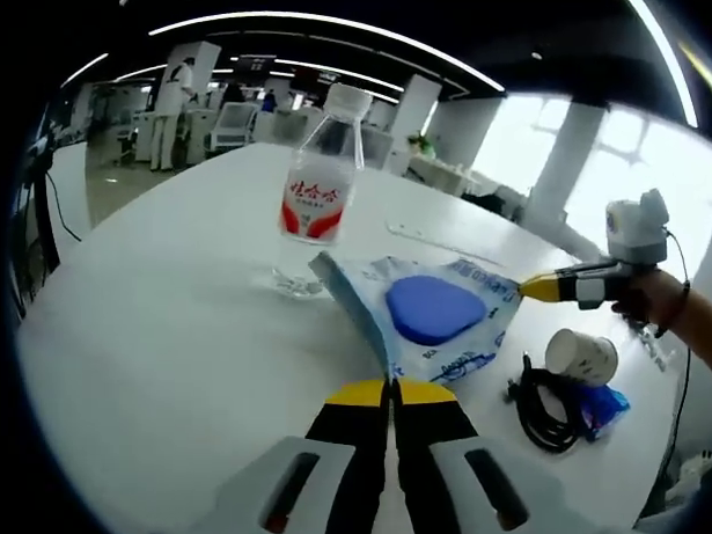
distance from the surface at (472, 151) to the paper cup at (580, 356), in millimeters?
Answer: 4985 millimeters.
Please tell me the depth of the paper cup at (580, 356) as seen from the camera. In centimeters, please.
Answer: 15.6 centimeters.
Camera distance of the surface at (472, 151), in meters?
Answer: 4.043 meters.
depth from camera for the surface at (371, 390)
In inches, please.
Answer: 3.8 inches.
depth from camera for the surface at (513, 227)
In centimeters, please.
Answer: 93.6 centimeters.
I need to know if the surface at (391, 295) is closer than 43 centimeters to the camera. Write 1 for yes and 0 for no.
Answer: 1
